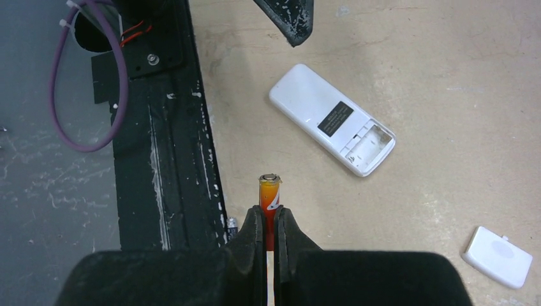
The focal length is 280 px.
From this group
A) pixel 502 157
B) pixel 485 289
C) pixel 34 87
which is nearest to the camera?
pixel 485 289

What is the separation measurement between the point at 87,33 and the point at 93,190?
208mm

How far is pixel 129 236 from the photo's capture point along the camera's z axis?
283 millimetres

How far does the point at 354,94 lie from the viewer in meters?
0.299

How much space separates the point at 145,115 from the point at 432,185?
0.315 meters

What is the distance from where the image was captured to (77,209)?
297 millimetres

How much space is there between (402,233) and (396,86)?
0.501 ft

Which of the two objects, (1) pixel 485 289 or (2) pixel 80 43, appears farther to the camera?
(2) pixel 80 43

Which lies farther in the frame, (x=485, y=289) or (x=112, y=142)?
(x=112, y=142)

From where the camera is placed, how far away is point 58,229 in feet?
0.966

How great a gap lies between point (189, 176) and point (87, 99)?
6.51 inches

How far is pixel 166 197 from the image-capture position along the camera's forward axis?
0.292 m

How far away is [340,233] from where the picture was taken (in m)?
0.268

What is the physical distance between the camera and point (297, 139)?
11.60 inches

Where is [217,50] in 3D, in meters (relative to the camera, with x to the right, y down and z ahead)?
(-0.070, -0.128, 0.332)

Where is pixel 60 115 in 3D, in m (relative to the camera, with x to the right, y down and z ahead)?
(-0.257, -0.049, 0.327)

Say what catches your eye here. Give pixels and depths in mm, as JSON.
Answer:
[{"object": "remote", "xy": [330, 119], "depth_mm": 277}]

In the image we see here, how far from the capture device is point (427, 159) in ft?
0.901
